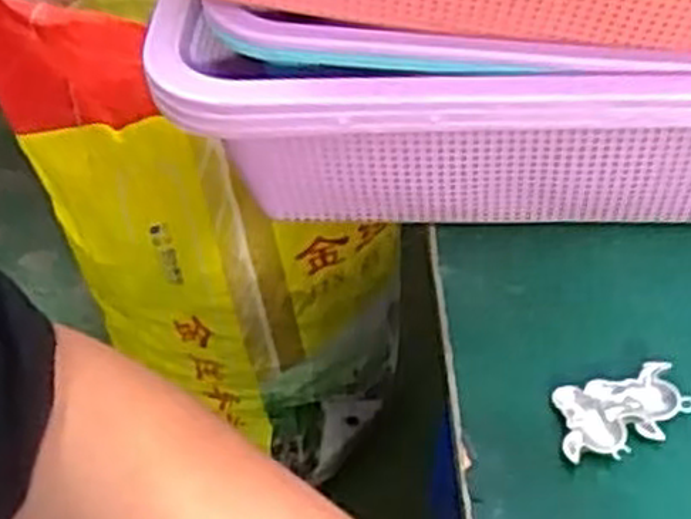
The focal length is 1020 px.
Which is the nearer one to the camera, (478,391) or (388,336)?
(478,391)

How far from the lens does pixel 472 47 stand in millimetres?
355

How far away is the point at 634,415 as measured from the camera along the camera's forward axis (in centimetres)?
34.3

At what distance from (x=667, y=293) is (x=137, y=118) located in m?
0.545

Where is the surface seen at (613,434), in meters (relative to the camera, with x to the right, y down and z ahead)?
(0.090, 0.059, 0.339)

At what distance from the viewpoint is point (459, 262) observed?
40.8 cm

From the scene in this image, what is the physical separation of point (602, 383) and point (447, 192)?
0.095 metres

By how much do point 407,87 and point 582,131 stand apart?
61 millimetres

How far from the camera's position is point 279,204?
0.407m

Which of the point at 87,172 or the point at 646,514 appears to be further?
the point at 87,172

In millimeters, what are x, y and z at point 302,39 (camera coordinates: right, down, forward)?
(-15, -77, 361)

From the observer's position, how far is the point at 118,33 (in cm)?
72.7

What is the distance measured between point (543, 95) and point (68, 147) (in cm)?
58.4

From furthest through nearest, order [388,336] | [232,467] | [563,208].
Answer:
[388,336]
[563,208]
[232,467]

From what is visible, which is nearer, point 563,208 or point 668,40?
point 668,40

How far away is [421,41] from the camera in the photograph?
1.178 ft

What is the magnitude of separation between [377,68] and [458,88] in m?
0.033

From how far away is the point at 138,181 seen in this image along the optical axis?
2.831 ft

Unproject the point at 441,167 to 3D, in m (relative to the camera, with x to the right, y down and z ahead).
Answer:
(0.036, -0.034, 0.378)

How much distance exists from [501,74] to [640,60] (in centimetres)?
4.8

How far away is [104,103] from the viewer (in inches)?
32.00

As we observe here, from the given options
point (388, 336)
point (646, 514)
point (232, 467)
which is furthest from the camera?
point (388, 336)

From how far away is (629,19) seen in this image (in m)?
0.342
